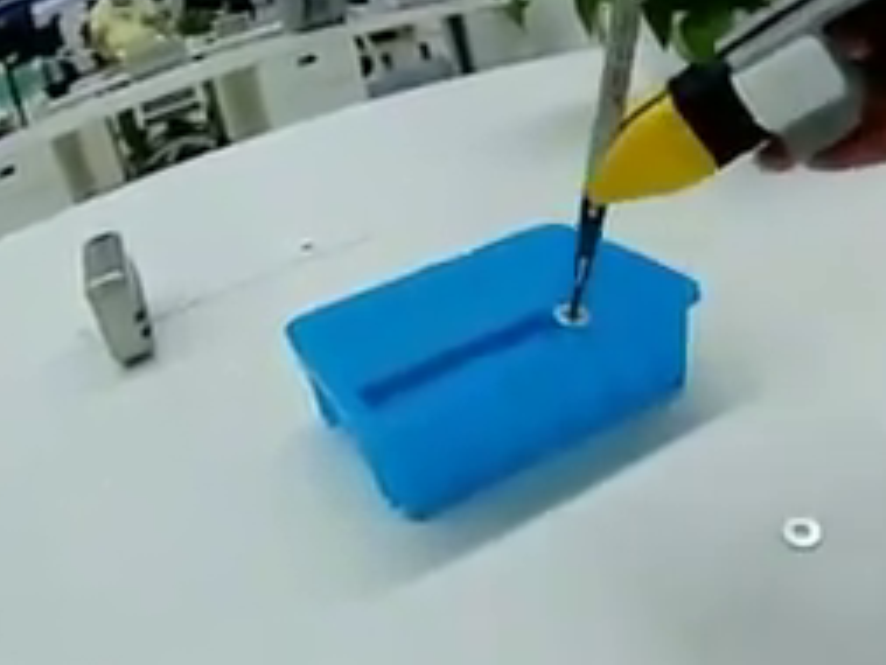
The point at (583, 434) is 0 inches above the table.
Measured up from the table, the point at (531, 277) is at 1 inch.
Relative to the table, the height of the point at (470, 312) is 1 inch.
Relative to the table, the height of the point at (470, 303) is 1 inch.
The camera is 8 inches above the table.
